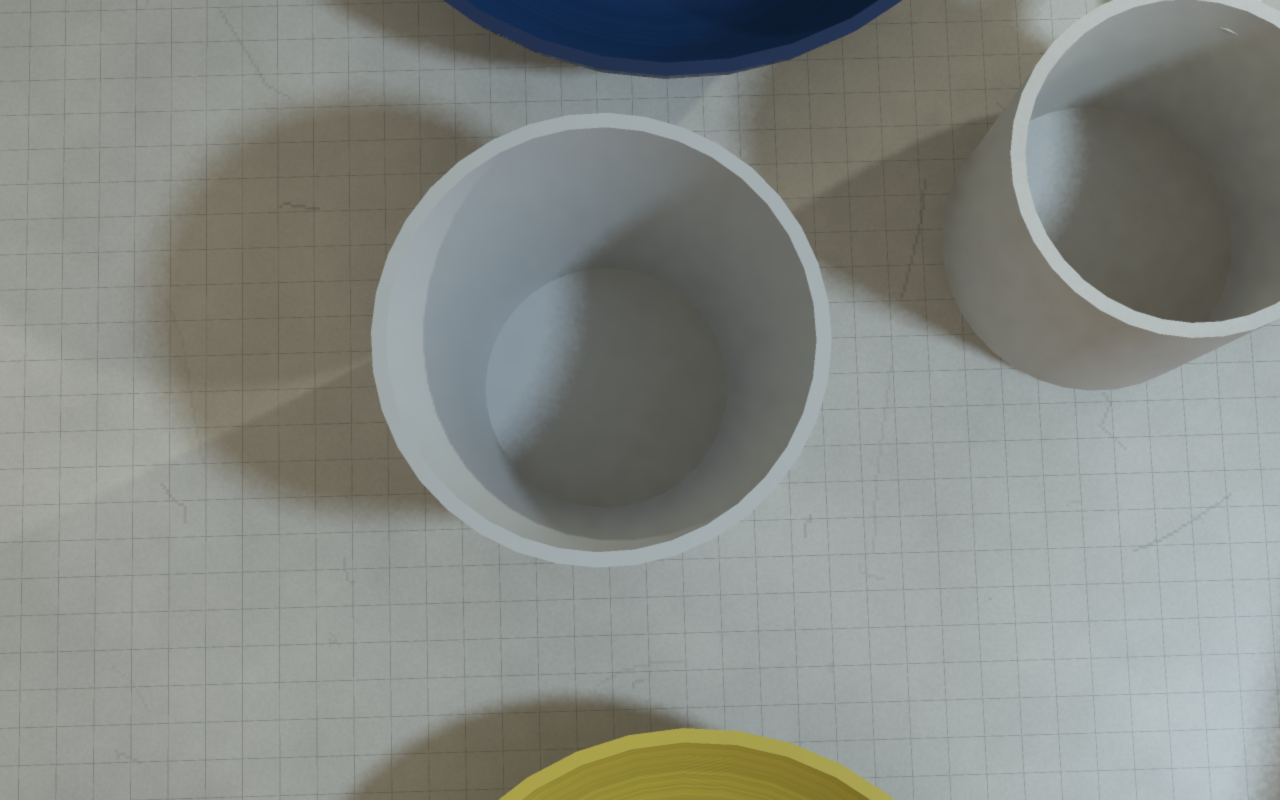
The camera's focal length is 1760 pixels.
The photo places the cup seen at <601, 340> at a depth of 423 mm.
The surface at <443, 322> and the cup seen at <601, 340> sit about 52 mm from each other.
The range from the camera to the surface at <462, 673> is 417 mm.
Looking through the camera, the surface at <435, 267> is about 369 mm away.
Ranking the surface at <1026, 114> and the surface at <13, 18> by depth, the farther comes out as the surface at <13, 18>.
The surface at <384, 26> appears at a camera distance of 437 mm.
